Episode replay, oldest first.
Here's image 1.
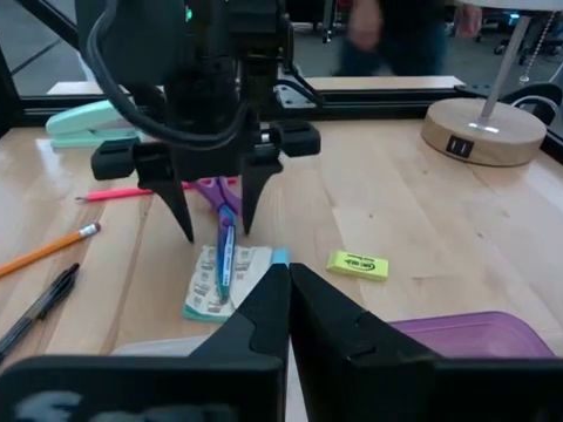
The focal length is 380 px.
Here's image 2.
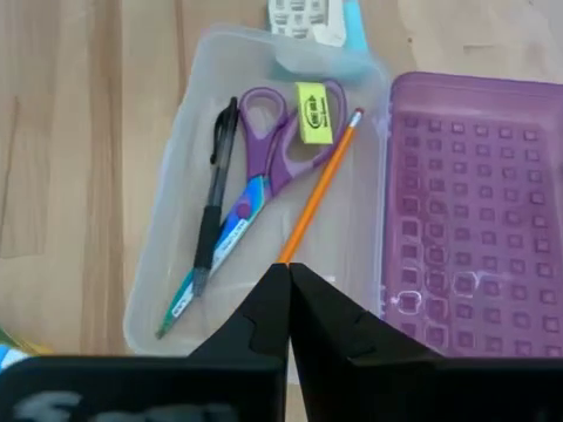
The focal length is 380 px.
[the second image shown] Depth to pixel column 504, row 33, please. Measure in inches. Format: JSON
{"result_in": 13.7}
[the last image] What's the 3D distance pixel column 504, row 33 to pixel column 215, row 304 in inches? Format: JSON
{"result_in": 13.4}
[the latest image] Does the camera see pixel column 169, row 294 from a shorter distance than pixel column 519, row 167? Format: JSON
{"result": true}
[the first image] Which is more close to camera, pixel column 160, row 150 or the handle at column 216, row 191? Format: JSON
{"result": "pixel column 160, row 150"}
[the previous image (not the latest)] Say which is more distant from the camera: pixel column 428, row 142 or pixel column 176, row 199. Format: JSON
{"result": "pixel column 428, row 142"}
